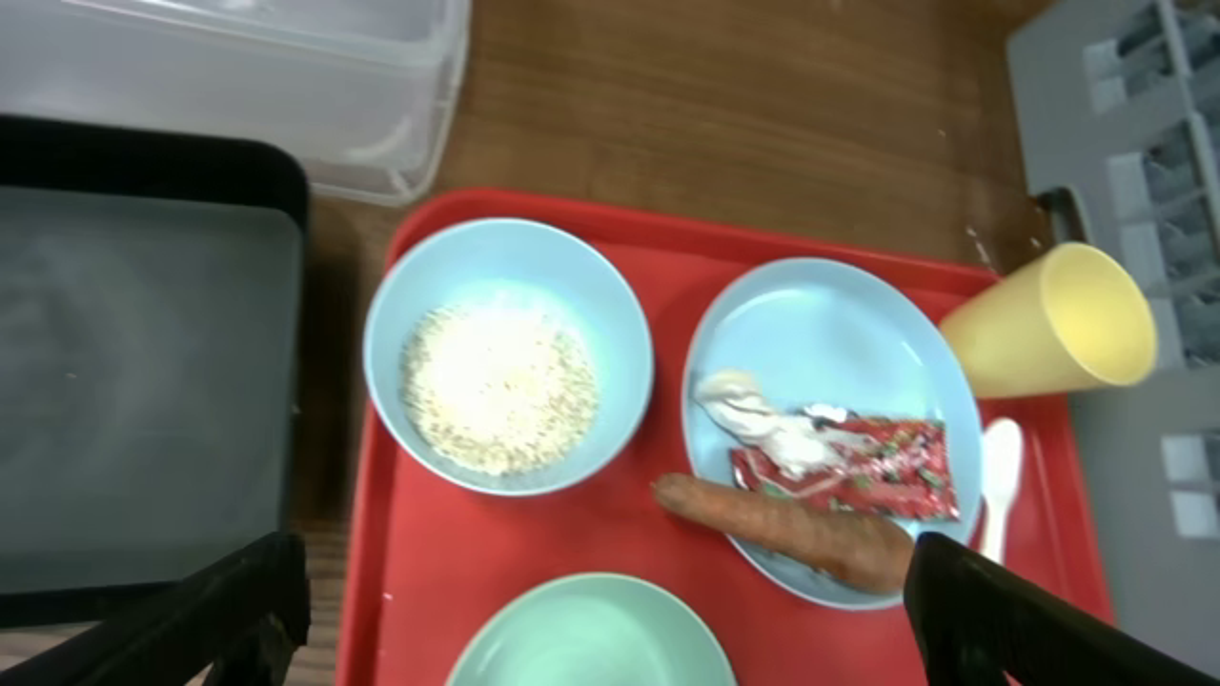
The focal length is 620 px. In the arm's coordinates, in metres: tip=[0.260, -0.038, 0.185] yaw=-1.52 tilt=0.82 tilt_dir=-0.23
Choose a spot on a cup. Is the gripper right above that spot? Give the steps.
Cup: pixel (1053, 334)
Going straight down, the gripper lands at: (482, 554)
Error right in the image ≈ 0.260 m
Error up in the image ≈ 0.104 m
Image right, in the arm's axes = (cos(yaw), sin(yaw)) = (cos(-1.52), sin(-1.52)) = (0.051, -0.999)
Image up, in the arm's axes = (-sin(yaw), cos(yaw)) = (0.999, 0.051)
Move = error right × image right + error up × image up = 0.260 × (0.051, -0.999) + 0.104 × (0.999, 0.051) = (0.117, -0.254) m
New position = tip + move = (0.260, -0.038) + (0.117, -0.254) = (0.377, -0.292) m
Distance to move = √(0.117² + (-0.254)²) = 0.280 m
Lined up (within 0.02 m)? 0.280 ≥ 0.02, so no
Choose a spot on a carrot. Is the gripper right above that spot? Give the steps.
Carrot: pixel (849, 544)
Going straight down, the gripper lands at: (482, 554)
Error right in the image ≈ 0.161 m
Error up in the image ≈ 0.006 m
Image right, in the arm's axes = (cos(yaw), sin(yaw)) = (cos(-1.52), sin(-1.52)) = (0.051, -0.999)
Image up, in the arm's axes = (-sin(yaw), cos(yaw)) = (0.999, 0.051)
Move = error right × image right + error up × image up = 0.161 × (0.051, -0.999) + 0.006 × (0.999, 0.051) = (0.014, -0.161) m
New position = tip + move = (0.260, -0.038) + (0.014, -0.161) = (0.274, -0.199) m
Distance to move = √(0.014² + (-0.161)²) = 0.162 m
Lined up (within 0.02 m)? 0.162 ≥ 0.02, so no
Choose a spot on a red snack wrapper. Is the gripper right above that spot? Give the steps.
Red snack wrapper: pixel (891, 479)
Going straight down, the gripper lands at: (482, 554)
Error right in the image ≈ 0.213 m
Error up in the image ≈ 0.039 m
Image right, in the arm's axes = (cos(yaw), sin(yaw)) = (cos(-1.52), sin(-1.52)) = (0.051, -0.999)
Image up, in the arm's axes = (-sin(yaw), cos(yaw)) = (0.999, 0.051)
Move = error right × image right + error up × image up = 0.213 × (0.051, -0.999) + 0.039 × (0.999, 0.051) = (0.050, -0.211) m
New position = tip + move = (0.260, -0.038) + (0.050, -0.211) = (0.310, -0.249) m
Distance to move = √(0.050² + (-0.211)²) = 0.217 m
Lined up (within 0.02 m)? 0.217 ≥ 0.02, so no
